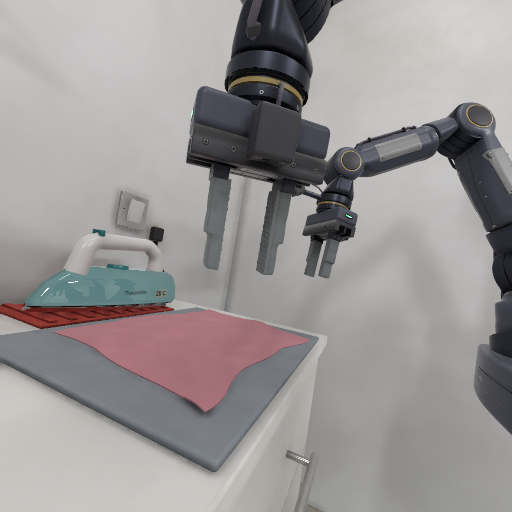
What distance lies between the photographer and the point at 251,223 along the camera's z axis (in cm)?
120.9

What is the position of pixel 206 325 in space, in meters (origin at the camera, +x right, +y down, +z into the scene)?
(-0.093, 0.130, 0.491)

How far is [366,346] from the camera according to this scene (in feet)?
3.222

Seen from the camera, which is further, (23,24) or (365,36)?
(365,36)

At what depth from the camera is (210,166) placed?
0.744ft

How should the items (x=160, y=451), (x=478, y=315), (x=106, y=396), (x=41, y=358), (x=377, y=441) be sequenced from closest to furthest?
(x=160, y=451) → (x=106, y=396) → (x=41, y=358) → (x=478, y=315) → (x=377, y=441)

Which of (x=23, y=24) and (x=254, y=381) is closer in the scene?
(x=254, y=381)

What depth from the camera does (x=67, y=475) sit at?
14.7 cm

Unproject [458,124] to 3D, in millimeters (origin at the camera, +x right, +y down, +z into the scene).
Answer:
(434, -282, 562)

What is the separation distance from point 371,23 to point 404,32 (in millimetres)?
145

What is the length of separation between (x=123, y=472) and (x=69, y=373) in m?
0.129

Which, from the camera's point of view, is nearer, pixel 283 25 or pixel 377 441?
pixel 283 25

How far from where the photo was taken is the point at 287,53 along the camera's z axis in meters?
0.190

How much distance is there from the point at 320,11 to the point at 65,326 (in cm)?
46.2

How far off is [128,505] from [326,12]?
14.36 inches

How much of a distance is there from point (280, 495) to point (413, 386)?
2.447ft

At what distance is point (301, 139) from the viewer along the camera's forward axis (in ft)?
0.689

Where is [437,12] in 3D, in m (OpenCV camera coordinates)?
(0.694, -0.930, 1.004)

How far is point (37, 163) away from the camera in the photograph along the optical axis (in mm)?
479

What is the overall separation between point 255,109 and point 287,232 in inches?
37.96

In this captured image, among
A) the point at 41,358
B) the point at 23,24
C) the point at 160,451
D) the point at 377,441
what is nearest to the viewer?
the point at 160,451

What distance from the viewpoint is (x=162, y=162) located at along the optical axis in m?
0.755

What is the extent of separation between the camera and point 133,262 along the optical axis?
706 millimetres
